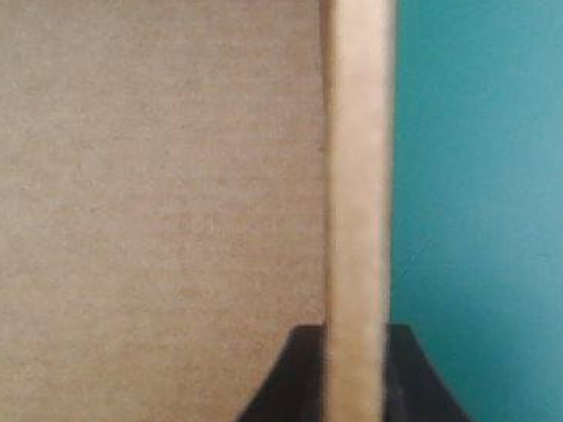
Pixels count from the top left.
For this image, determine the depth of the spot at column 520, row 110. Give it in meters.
0.364 m

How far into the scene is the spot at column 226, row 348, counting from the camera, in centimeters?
16.9 cm

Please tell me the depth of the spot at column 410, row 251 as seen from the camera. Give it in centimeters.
35.8 cm

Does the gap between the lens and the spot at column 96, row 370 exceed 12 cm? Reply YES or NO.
YES

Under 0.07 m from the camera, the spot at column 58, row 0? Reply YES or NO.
NO

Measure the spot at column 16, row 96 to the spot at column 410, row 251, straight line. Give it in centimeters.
22.1 cm

